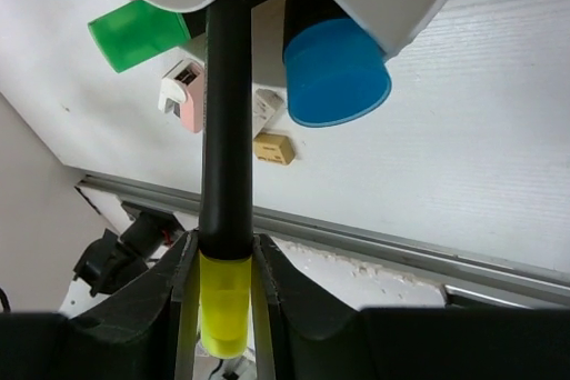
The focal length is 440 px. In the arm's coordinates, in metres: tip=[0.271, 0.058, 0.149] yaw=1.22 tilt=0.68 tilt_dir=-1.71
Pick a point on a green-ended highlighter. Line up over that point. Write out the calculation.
Green-ended highlighter: pixel (137, 29)
Going straight down, the gripper lands at: (412, 22)
Offset right in the picture ≈ -0.067 m
Offset up in the picture ≈ 0.032 m
Picture right, in the arm's axes = (cos(yaw), sin(yaw)) = (cos(1.22), sin(1.22)) = (0.344, 0.939)
Picture up, in the arm's axes = (-sin(yaw), cos(yaw)) = (-0.939, 0.344)
Move = offset right × picture right + offset up × picture up = -0.067 × (0.344, 0.939) + 0.032 × (-0.939, 0.344) = (-0.053, -0.052) m
Target = tip + move = (0.271, 0.058) + (-0.053, -0.052) = (0.218, 0.006) m
Length of the move = √((-0.053)² + (-0.052)²) = 0.074 m
Already lined up (within 0.02 m)? 0.074 ≥ 0.02, so no
